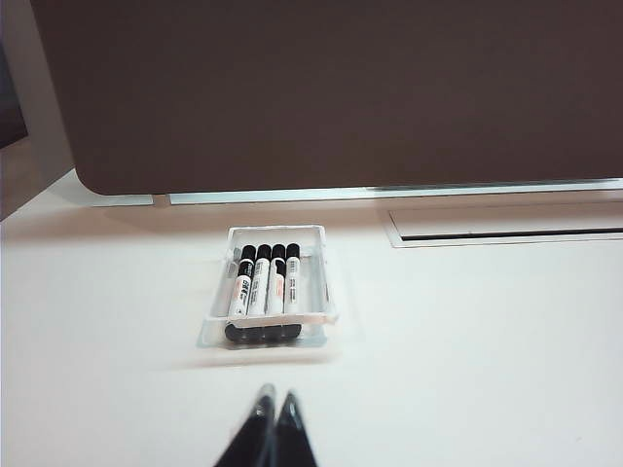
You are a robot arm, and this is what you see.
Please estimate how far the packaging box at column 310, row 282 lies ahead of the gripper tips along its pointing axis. 28.7 centimeters
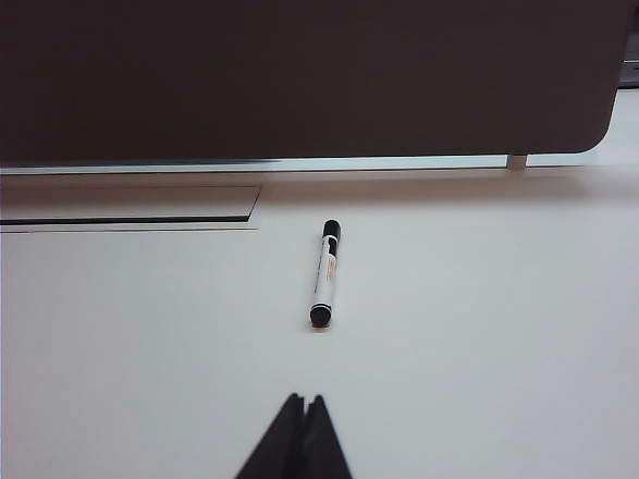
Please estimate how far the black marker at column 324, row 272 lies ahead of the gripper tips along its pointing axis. 26.4 centimeters
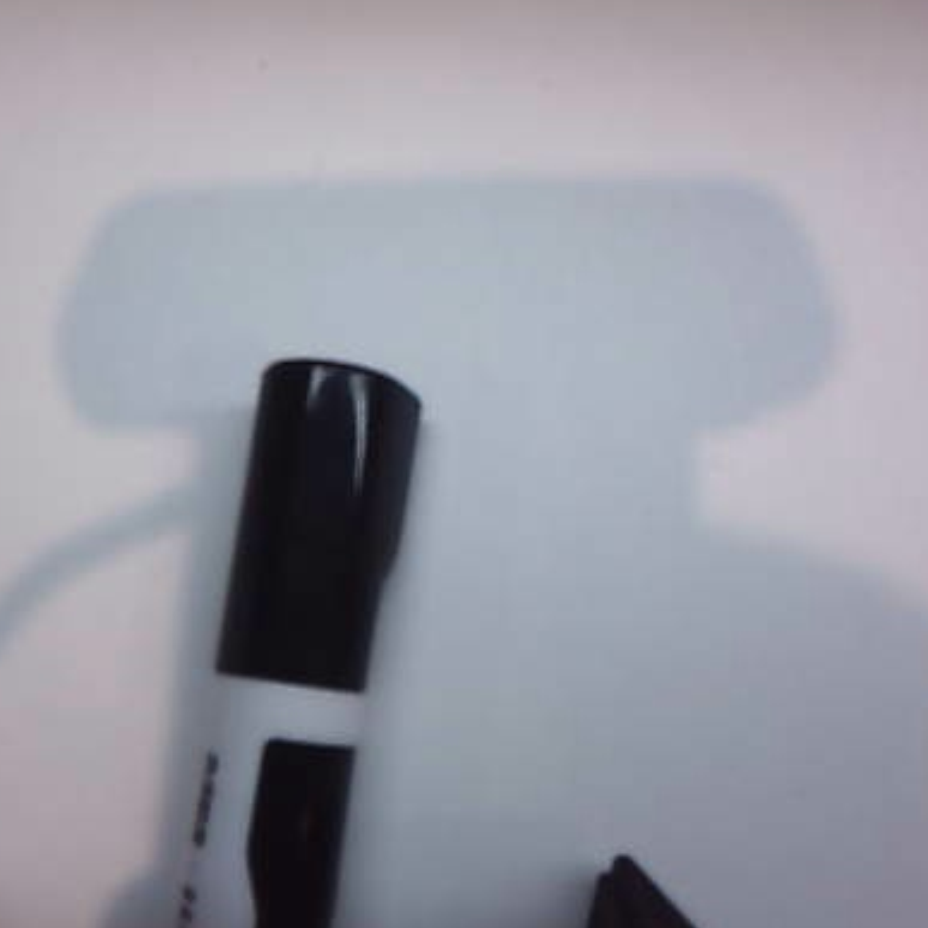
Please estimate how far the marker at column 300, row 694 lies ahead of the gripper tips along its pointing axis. 1.3 centimeters
